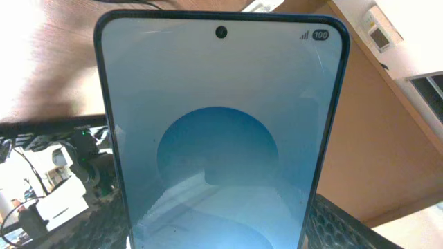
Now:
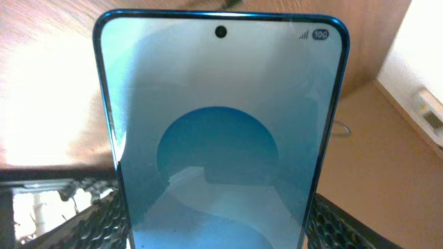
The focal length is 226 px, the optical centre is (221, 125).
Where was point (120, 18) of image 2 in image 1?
moved
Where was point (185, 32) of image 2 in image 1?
moved
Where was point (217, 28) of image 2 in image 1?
moved
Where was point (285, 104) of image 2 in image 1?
moved
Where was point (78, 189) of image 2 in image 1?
[15, 149]
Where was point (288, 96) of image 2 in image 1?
moved
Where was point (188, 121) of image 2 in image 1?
moved
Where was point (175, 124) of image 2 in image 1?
moved
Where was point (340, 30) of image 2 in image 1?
on the gripper
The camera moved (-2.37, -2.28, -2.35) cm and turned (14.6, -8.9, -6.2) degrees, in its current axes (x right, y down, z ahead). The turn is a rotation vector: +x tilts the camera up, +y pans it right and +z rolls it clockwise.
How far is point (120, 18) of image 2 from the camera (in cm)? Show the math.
Match in image 1: it moved, so can't triangulate
Depth ≈ 6.3 cm
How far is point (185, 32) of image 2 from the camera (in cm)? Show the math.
Match in image 1: it moved, so can't triangulate
Depth ≈ 6.4 cm
